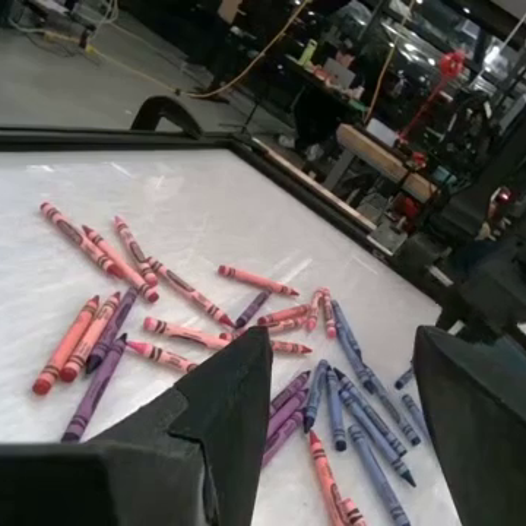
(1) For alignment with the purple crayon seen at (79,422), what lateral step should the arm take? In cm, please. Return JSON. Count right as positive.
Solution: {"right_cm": -11.7}
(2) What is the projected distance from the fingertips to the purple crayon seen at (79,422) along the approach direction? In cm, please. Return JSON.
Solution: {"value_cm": 9.1}
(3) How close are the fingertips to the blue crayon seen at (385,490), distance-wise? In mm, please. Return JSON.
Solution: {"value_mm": 253}
